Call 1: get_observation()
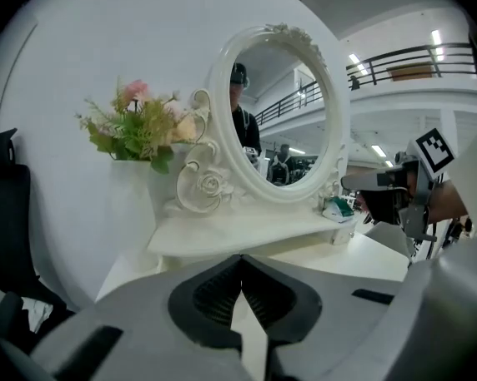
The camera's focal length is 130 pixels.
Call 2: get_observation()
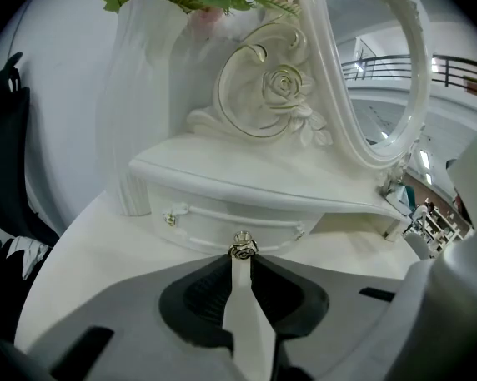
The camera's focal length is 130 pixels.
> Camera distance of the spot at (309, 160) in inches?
Roughly 8.5 inches
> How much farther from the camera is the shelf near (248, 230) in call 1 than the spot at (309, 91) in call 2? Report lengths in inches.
5.7 inches
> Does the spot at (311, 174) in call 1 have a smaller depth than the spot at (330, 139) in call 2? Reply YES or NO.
NO
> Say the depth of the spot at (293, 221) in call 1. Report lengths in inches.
Roughly 15.0 inches
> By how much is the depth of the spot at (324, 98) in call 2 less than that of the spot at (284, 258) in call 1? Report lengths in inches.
6.8 inches
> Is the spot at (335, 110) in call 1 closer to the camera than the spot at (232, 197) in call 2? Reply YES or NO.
NO
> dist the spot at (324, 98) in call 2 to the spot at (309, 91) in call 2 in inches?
Roughly 1.1 inches
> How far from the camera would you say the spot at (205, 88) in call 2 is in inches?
Roughly 5.9 inches
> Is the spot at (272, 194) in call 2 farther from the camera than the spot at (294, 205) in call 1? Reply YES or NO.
NO
